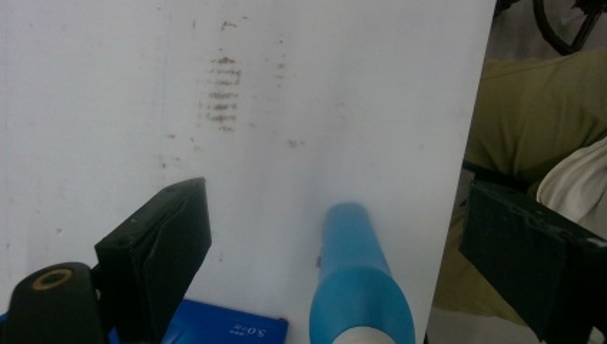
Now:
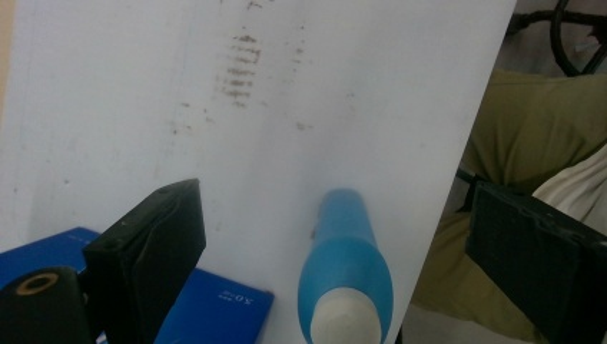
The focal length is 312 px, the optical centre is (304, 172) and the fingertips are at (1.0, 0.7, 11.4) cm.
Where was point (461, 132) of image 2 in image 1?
[460, 127]
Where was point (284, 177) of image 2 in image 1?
[282, 197]
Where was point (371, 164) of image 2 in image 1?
[371, 173]
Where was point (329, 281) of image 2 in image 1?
[342, 320]
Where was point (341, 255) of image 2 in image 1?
[351, 289]
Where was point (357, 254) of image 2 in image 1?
[368, 285]
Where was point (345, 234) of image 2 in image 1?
[353, 262]
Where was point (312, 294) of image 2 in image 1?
[325, 336]
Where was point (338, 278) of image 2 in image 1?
[351, 316]
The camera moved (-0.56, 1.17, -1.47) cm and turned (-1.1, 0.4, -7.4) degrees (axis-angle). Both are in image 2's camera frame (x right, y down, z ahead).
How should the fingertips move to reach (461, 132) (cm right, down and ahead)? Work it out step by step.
Match in image 1: (460, 127)
Lens distortion: small
Without the rotation = (460, 127) rotated by (1.1, -0.4, 7.4) degrees = (463, 141)
Shift in y = 141 - 132 = 9 px, too small to triangulate
Estimated depth ~ 30.6 cm
Right of the camera ~ 15.6 cm
Down from the camera ~ -3.9 cm
From the fingertips = (right, down, depth) - fingertips = (15.6, -3.9, 30.6) - (1.0, 0.7, 11.4) = (14.6, -4.6, 19.2) cm
Would closing now pinch that exact spot? no
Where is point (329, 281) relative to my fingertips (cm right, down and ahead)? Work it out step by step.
Match in image 1: (342, 320)
Lens distortion: small
Without the rotation = (342, 320) rotated by (1.1, -0.4, 7.4) degrees = (321, 316)
Shift in y = 316 - 281 = 35 px
Pixels from centre = 316 - 172 = 144 px
Depth = (focal length * move down - pixels from centre * move ahead) / shift = (312 * 1.17 - 144 * (-1.47)) / 35 = (365.04 - (-211.68)) / 35 = 576.72 / 35 = 16.5 cm
Right of the camera = (x - centre x) * depth / focal length = (329 - 304) * 16.5 / 312 = 1.3 cm
Down from the camera = (y - centre y) * depth / focal length = (281 - 172) * 16.5 / 312 = 5.8 cm
From the fingertips = (right, down, depth) - fingertips = (1.3, 5.8, 16.5) - (1.0, 0.7, 11.4) = (0.3, 5.1, 5.1) cm
Would closing now pinch that exact spot? no
